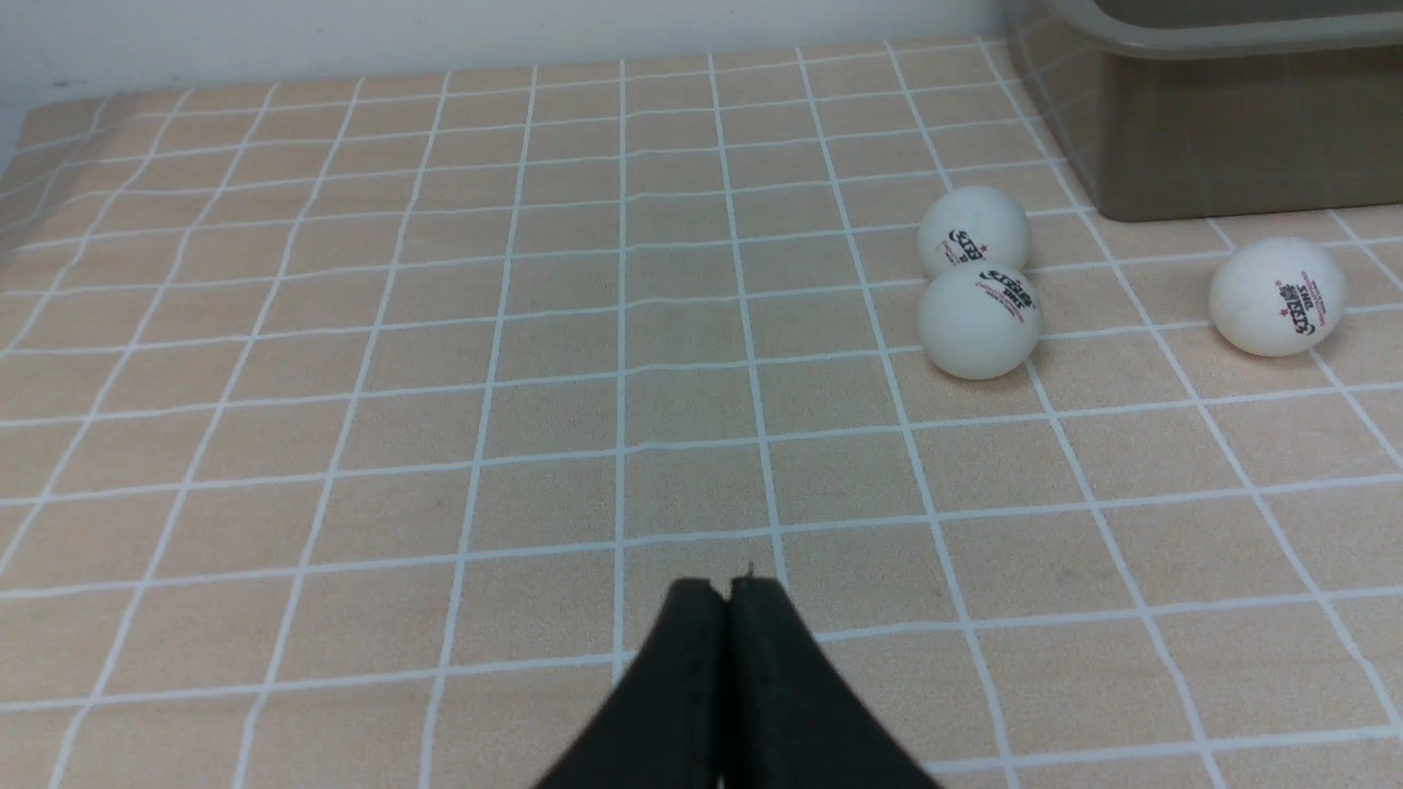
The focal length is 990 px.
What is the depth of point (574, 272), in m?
0.40
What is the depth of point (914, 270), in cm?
39.0
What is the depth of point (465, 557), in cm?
29.8
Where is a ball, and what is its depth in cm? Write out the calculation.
Position in the image: (1278, 294)
Opposite edges: (1268, 239), (1287, 354)
Span in pixels = sqrt((1287 - 1268)^2 + (354 - 239)^2) = 117 px
Real span ≈ 3.8 cm
Distance = focal length * real span / span in pixels = 990 * 3.8 / 117 = 32.2 cm
